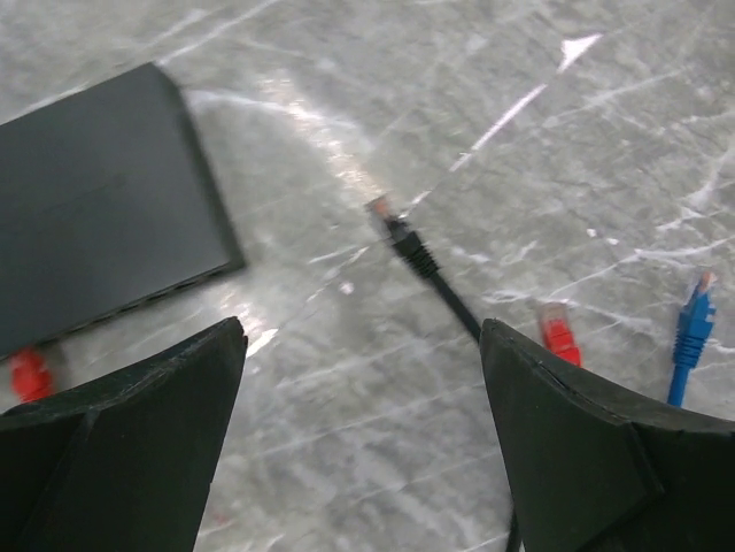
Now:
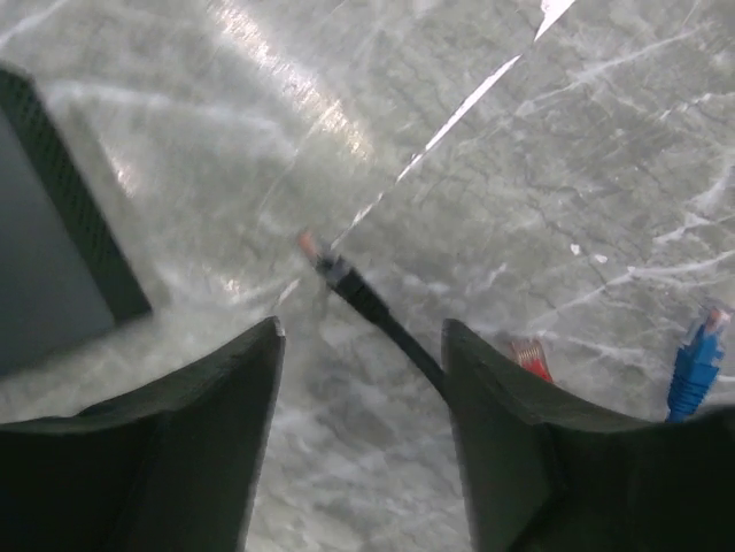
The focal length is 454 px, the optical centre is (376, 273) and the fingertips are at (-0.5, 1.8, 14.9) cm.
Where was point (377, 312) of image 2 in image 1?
[430, 269]
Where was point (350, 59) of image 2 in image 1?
[417, 82]
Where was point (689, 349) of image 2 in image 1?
[687, 308]
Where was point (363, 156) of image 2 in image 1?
[423, 153]
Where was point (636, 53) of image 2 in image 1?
[637, 85]
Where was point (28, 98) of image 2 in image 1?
[176, 98]
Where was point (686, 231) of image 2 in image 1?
[682, 222]
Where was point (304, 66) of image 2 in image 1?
[383, 85]
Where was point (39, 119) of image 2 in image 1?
[182, 115]
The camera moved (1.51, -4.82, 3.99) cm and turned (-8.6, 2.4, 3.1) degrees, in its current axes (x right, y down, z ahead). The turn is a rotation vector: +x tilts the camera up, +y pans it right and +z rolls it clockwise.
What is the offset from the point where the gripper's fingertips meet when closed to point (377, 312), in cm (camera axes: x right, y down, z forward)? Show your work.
Same point in image 1: (430, 269)
Lens distortion: small
Corrected for the turn = (430, 269) rotated by (8.6, -2.4, -3.1) degrees = (409, 198)
Parallax in y = 198 - 312 = -114 px
Pixels from centre = 198 - 273 = -75 px
Depth = (focal length * move down - pixels from centre * move ahead) / parallax = (454 * (-4.82) - (-75) * 3.99) / (-114) = (-2188.28 - (-299.25)) / (-114) = -1889.03 / (-114) = 16.6 cm
Right of the camera = (x - centre x) * depth / focal length = (377 - 376) * 16.6 / 454 = 0.0 cm
Down from the camera = (y - centre y) * depth / focal length = (312 - 273) * 16.6 / 454 = 1.4 cm
From the fingertips = (right, down, depth) - fingertips = (0.0, 1.4, 16.6) - (-0.5, 1.8, 14.9) = (0.5, -0.4, 1.7) cm
Would the fingertips close on that exact spot? maybe
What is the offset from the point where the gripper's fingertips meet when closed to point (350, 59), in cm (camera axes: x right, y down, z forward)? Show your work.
Same point in image 1: (417, 82)
Lens distortion: small
Corrected for the turn = (417, 82) rotated by (8.6, -2.4, -3.1) degrees = (387, -5)
Parallax in y = -5 - 59 = -64 px
Pixels from centre = -5 - 273 = -278 px
Depth = (focal length * move down - pixels from centre * move ahead) / parallax = (454 * (-4.82) - (-278) * 3.99) / (-64) = (-2188.28 - (-1109.22)) / (-64) = -1079.06 / (-64) = 16.9 cm
Right of the camera = (x - centre x) * depth / focal length = (350 - 376) * 16.9 / 454 = -1.0 cm
Down from the camera = (y - centre y) * depth / focal length = (59 - 273) * 16.9 / 454 = -8.0 cm
From the fingertips = (right, down, depth) - fingertips = (-1.0, -8.0, 16.9) - (-0.5, 1.8, 14.9) = (-0.5, -9.8, 2.0) cm
Would the fingertips close on that exact spot? no
